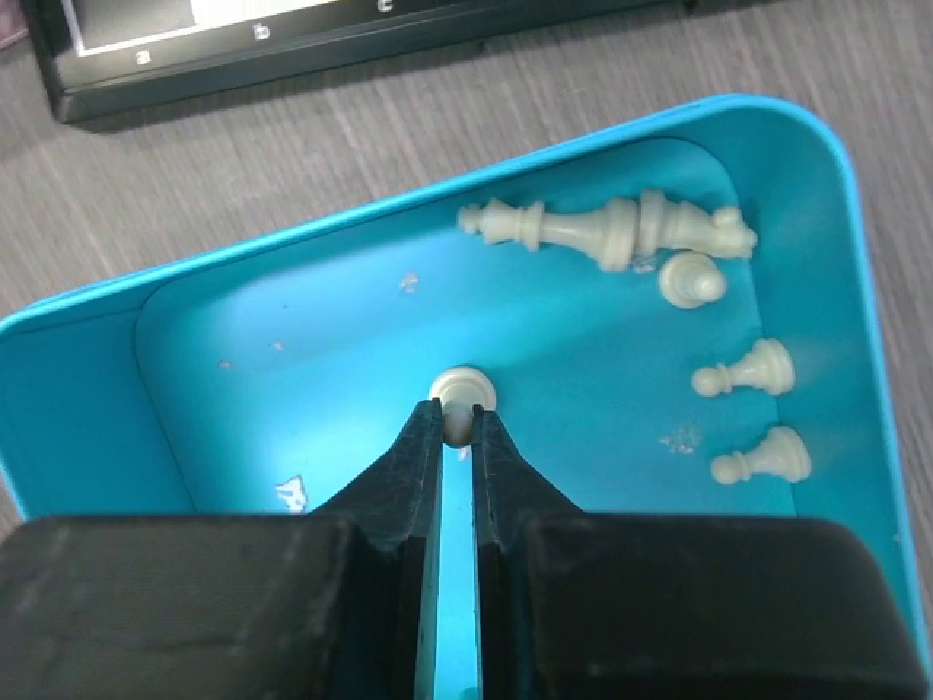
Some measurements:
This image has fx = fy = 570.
**Question:** Tell me the width of the small pawn at pixel (691, 280) in the real world. [cm] Leave out the unit.
**Answer:** 1.5

**Question:** What's the camera depth reading for the white pawn at pixel (782, 455)? [cm] Leave out the unit.
**Answer:** 15.7

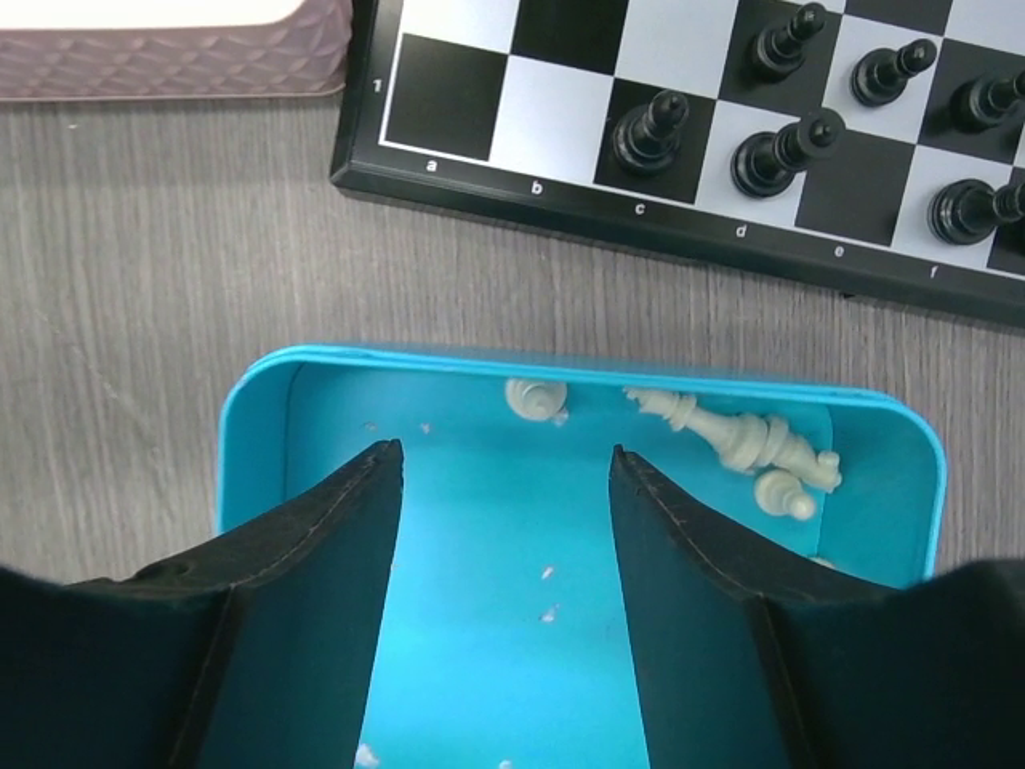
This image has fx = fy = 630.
**Question:** What's the camera depth reading for the board at pixel (482, 108)? [cm] Leave out the unit.
**Answer:** 18.4

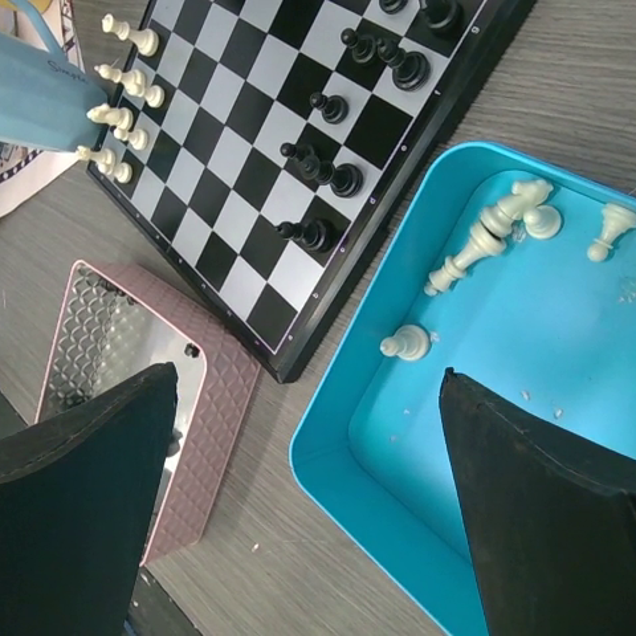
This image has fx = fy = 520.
**Question:** What's the camera depth reading for the small pawn at pixel (410, 343)? [cm] Leave out the unit.
**Answer:** 27.4

